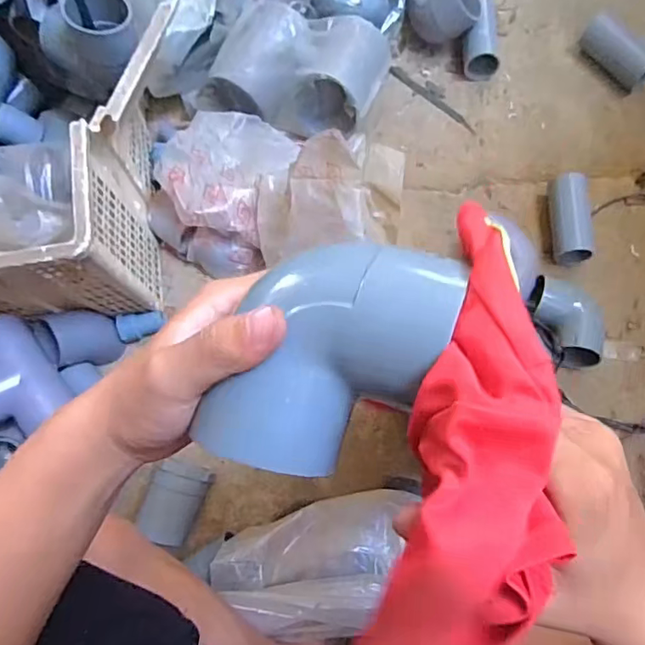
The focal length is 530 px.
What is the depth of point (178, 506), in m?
0.633
